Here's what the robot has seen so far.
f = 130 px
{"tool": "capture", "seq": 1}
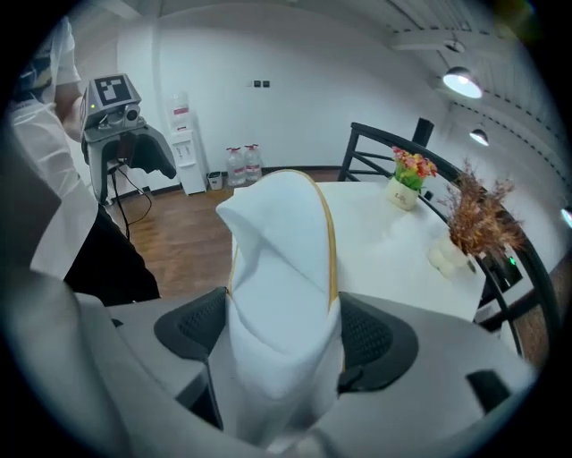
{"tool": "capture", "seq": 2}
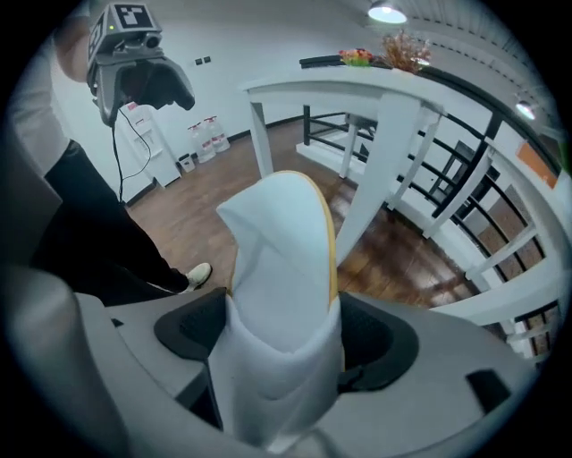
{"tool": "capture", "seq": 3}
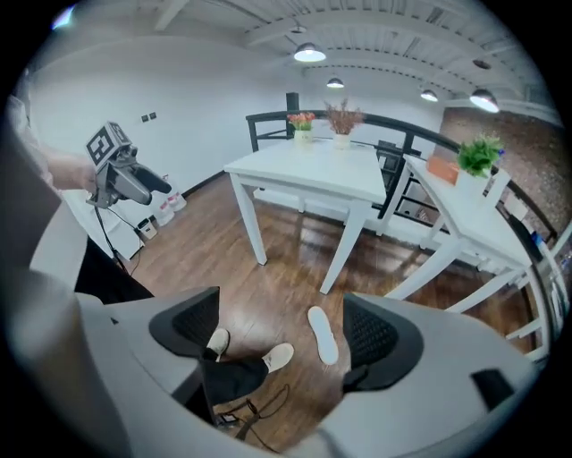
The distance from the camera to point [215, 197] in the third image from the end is 173 cm.
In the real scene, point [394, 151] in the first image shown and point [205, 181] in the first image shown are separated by 219 cm, point to point.
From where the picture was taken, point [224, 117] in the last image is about 222 cm away.
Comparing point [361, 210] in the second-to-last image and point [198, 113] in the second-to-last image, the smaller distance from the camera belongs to point [361, 210] in the second-to-last image.
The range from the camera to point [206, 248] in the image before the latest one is 89 cm.
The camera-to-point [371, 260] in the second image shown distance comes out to 74 cm.
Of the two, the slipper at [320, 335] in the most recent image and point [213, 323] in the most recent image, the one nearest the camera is point [213, 323] in the most recent image.
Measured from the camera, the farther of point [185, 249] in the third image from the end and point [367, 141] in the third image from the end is point [367, 141] in the third image from the end.
